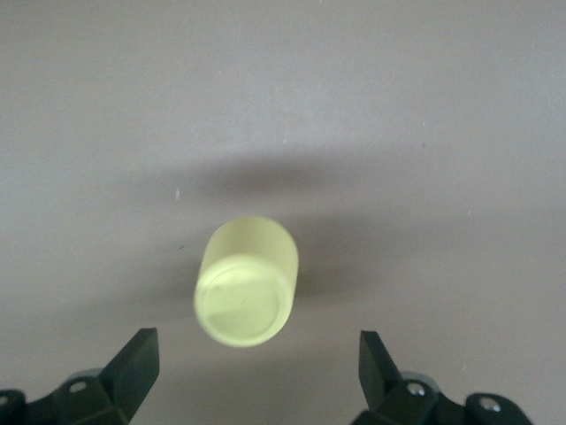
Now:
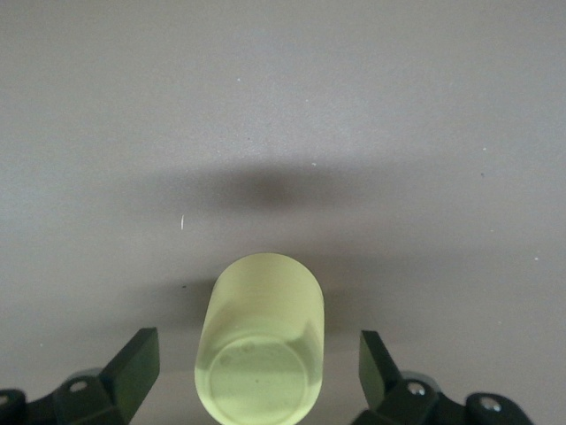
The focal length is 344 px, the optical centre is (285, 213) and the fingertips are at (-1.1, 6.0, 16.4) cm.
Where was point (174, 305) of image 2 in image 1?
[172, 266]
